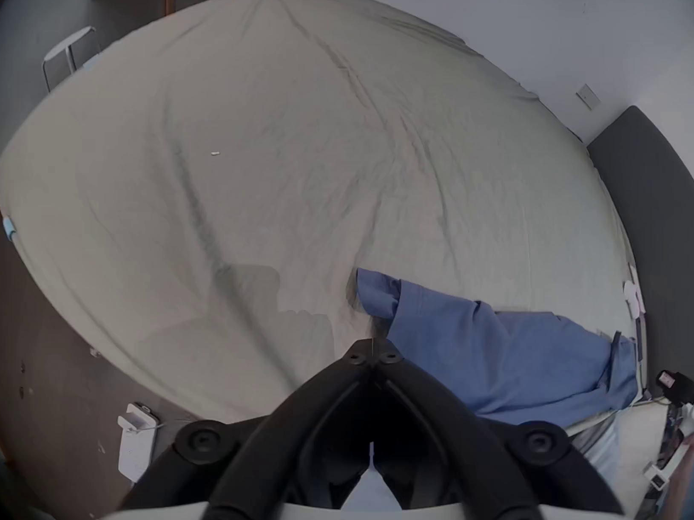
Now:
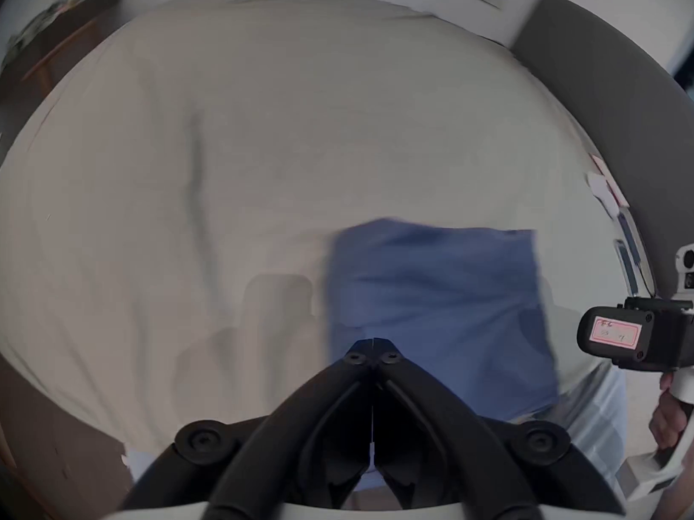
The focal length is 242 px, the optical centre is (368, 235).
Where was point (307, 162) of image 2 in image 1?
[479, 224]
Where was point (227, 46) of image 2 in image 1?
[384, 70]
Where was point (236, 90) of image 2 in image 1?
[413, 128]
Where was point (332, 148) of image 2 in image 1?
[490, 216]
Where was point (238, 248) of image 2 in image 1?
[444, 283]
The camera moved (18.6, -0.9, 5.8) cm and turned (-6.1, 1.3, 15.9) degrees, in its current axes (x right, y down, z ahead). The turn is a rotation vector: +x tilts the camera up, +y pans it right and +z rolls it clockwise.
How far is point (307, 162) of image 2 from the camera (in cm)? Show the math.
In image 1: (479, 224)
Lens distortion: too large to triangulate
Depth by eye ≈ 23.3 cm
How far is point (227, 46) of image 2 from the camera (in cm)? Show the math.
In image 1: (384, 70)
Lens distortion: too large to triangulate
Depth by eye ≈ 30.3 cm
